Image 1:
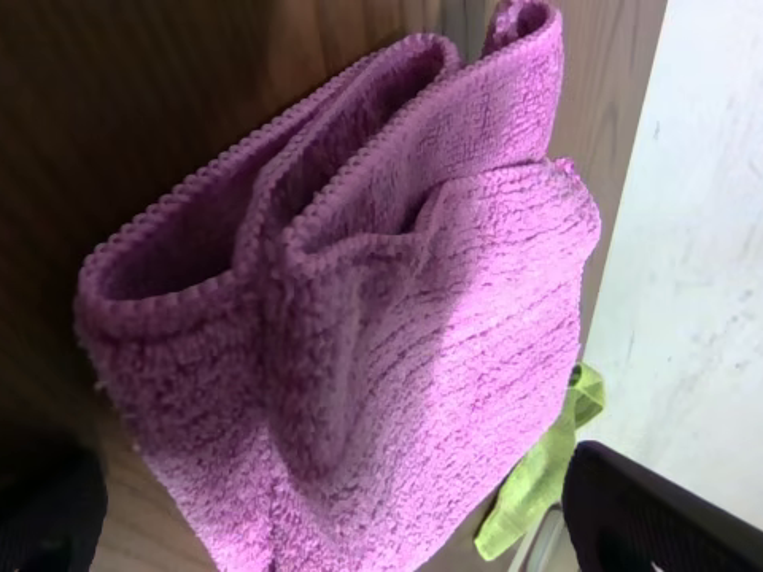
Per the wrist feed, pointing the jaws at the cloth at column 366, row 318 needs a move up.
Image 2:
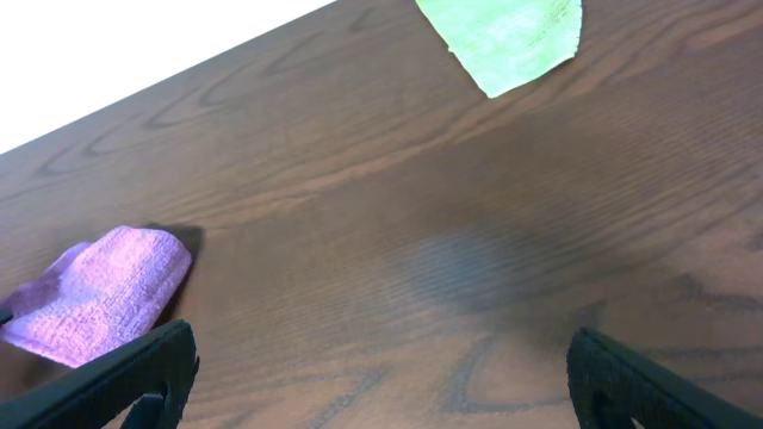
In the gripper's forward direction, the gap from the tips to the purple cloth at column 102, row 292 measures 22.5 centimetres.
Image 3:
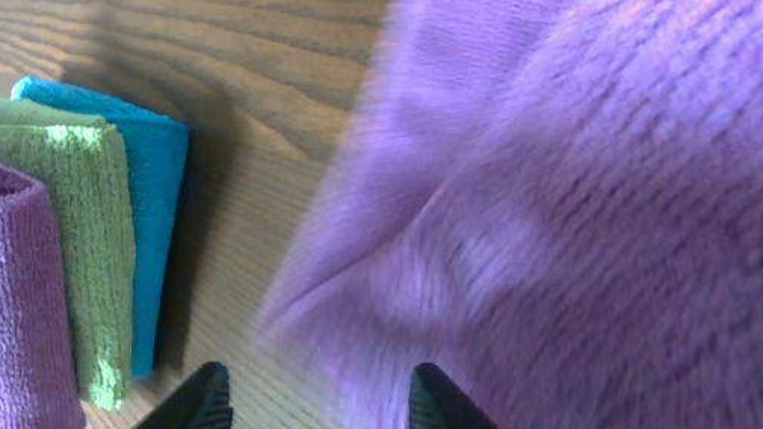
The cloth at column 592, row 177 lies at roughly 11.6 centimetres from the camera.
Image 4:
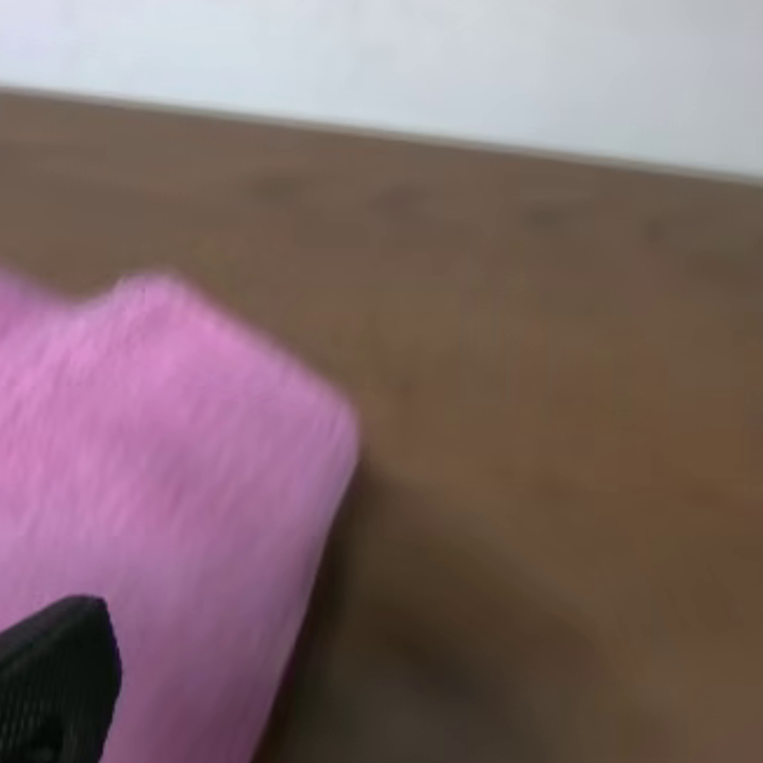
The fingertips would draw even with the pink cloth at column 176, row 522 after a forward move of 12.2 centimetres.
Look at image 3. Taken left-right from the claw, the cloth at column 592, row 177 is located 6.6 centimetres right.
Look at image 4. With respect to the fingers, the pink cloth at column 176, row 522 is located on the left.
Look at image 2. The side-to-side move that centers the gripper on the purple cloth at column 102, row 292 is 26.2 centimetres left.
